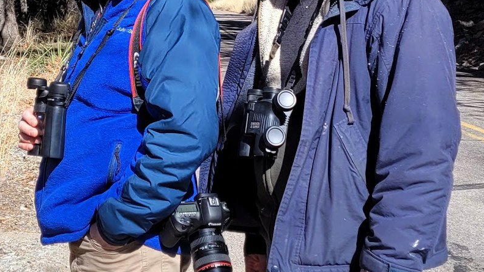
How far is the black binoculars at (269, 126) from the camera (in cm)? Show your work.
Endpoints: (266, 87), (266, 157)
Physical size ≈ 19.4 cm
Size in the image = 157 - 87 = 70 px
Focal length ≈ 860 px
Distance from the camera = focal length * physical size / size in the image = 860 * 19.4 / 70 = 238.3 cm
